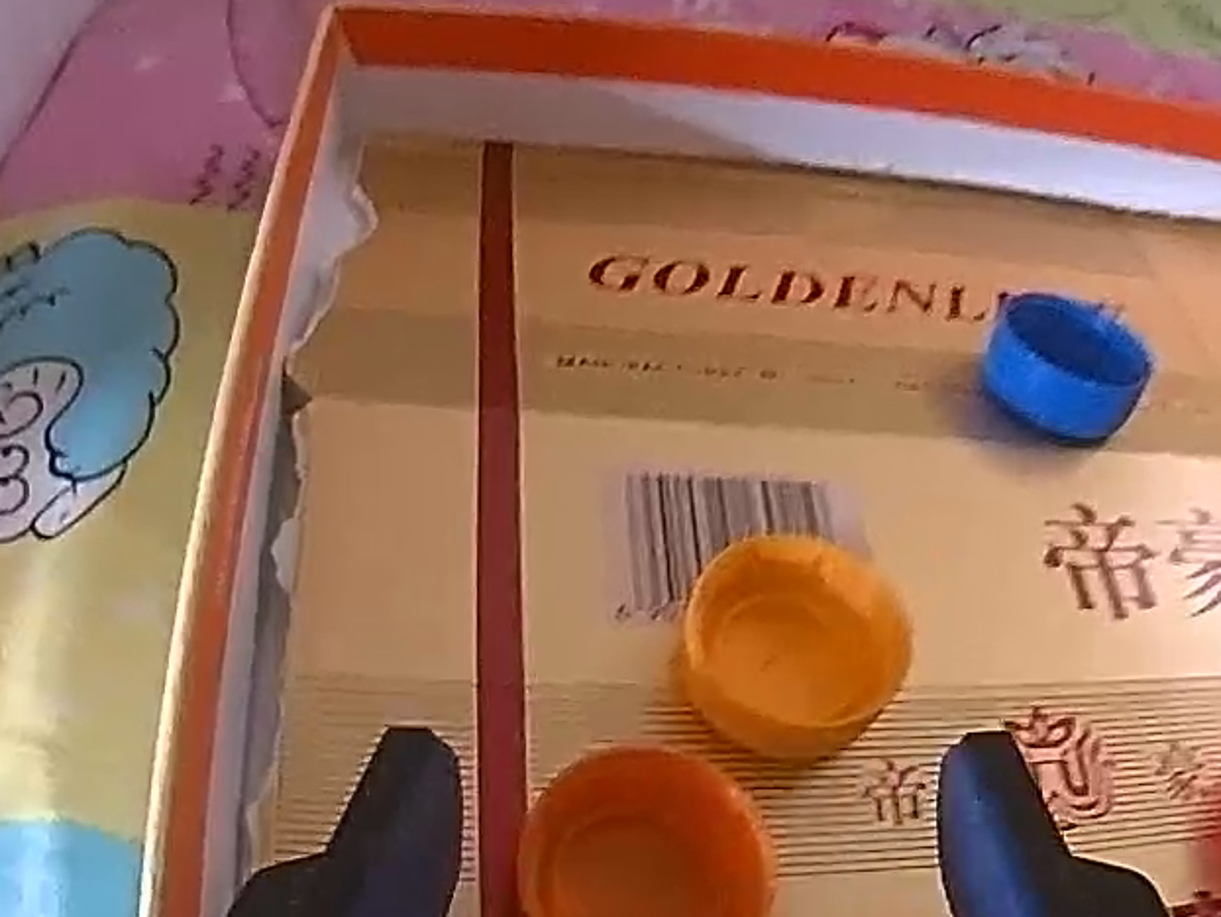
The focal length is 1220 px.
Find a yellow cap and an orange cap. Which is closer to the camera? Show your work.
Yellow cap: at (796, 666), depth: about 16.3 cm
Orange cap: at (648, 872), depth: about 14.0 cm
Depths: 14.0 < 16.3
Answer: orange cap
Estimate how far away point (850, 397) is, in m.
0.209
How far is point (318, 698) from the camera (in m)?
0.151
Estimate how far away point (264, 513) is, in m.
0.163
